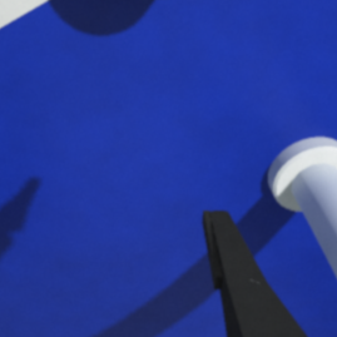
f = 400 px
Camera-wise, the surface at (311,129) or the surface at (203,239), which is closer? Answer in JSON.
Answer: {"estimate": "surface at (311,129)"}
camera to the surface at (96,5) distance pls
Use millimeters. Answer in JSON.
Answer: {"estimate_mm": 319}
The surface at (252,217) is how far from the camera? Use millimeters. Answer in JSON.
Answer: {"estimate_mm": 493}
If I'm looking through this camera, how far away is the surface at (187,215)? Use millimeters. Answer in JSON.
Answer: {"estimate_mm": 478}
